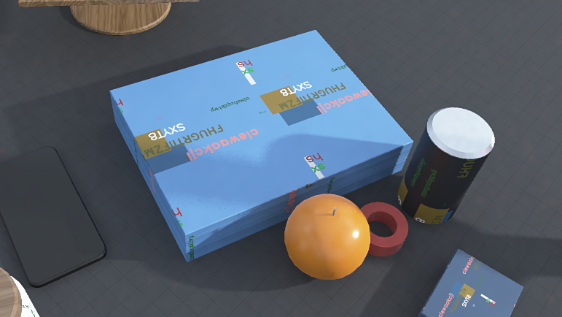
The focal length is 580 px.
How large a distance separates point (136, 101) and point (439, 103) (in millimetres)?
383

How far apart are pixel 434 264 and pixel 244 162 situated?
8.82 inches

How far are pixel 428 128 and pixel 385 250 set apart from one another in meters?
0.131

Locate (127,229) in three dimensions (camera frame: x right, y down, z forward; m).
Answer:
(-0.157, 0.073, 0.594)

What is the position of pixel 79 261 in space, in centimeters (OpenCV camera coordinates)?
(-19.4, 9.9, 55.8)

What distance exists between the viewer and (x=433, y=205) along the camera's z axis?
1.975ft

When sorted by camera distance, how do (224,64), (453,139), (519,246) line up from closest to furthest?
1. (453,139)
2. (519,246)
3. (224,64)

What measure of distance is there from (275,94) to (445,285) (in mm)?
275

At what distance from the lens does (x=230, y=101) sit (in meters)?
0.649

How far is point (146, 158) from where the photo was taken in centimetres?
58.7

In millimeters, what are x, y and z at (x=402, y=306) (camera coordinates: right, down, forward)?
(120, 145, 569)

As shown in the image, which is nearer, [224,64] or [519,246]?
[519,246]

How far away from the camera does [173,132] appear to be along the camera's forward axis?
0.612 meters

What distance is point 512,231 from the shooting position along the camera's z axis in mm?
639

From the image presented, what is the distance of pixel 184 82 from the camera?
2.167 ft

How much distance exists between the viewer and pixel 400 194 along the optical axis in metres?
0.637

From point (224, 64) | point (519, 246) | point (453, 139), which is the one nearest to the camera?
point (453, 139)

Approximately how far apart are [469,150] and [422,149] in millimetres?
47

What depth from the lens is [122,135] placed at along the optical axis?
671mm

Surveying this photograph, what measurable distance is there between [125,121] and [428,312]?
0.364 m

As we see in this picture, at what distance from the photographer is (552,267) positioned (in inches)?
24.16

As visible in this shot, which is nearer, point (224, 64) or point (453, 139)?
point (453, 139)
